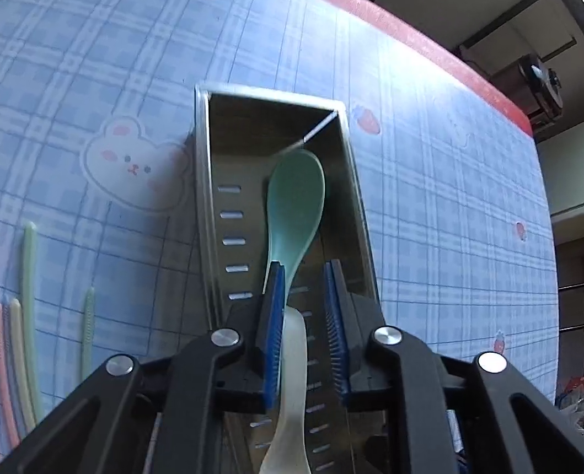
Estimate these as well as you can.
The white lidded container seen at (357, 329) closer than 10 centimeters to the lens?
I can't see the white lidded container here.
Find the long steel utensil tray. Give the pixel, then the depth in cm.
(208, 189), 15.4 centimeters
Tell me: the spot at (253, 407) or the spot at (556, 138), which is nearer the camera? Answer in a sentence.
Comparing how far the spot at (253, 407) and the spot at (556, 138) are from the camera, the nearer is the spot at (253, 407).
